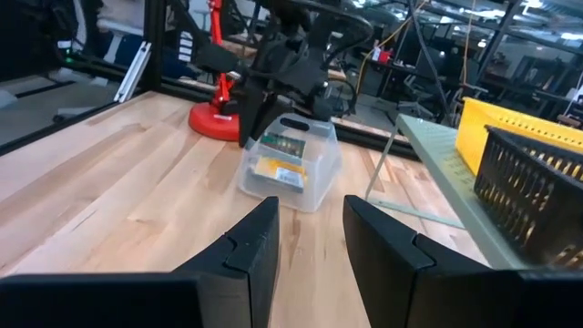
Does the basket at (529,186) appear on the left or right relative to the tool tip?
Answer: right
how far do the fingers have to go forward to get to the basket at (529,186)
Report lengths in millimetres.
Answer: around 59 millimetres
